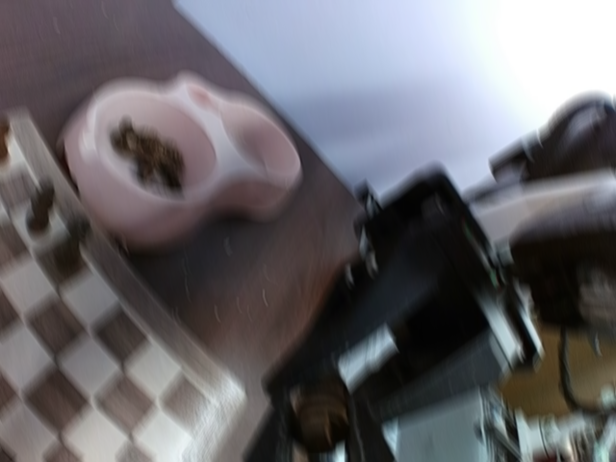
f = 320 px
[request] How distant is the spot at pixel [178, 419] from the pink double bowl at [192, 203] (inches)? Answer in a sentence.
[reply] The straight-line distance between the pink double bowl at [192, 203] and the spot at pixel [178, 419] is 6.4in.
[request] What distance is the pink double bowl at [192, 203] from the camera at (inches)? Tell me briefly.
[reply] The pink double bowl at [192, 203] sits 9.7in from the camera.
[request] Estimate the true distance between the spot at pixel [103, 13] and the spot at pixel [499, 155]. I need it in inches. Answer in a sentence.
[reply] The direct distance between the spot at pixel [103, 13] and the spot at pixel [499, 155] works out to 30.8in.
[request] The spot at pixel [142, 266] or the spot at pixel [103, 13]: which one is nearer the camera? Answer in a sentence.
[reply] The spot at pixel [142, 266] and the spot at pixel [103, 13] differ in depth, and the closer of them is the spot at pixel [142, 266].
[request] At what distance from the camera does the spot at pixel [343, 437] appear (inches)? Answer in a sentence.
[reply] The distance from the camera to the spot at pixel [343, 437] is 2.8in.
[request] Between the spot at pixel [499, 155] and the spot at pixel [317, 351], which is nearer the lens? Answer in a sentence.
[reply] Of the spot at pixel [317, 351] and the spot at pixel [499, 155], the camera is closer to the spot at pixel [317, 351].
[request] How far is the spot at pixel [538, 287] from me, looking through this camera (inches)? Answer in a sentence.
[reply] The spot at pixel [538, 287] lies at roughly 3.1in from the camera.
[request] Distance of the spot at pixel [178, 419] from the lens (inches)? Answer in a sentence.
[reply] The estimated depth of the spot at pixel [178, 419] from the camera is 6.7in.
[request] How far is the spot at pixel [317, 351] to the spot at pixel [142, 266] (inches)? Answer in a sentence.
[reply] In the real scene, the spot at pixel [317, 351] and the spot at pixel [142, 266] are separated by 7.6in, point to point.
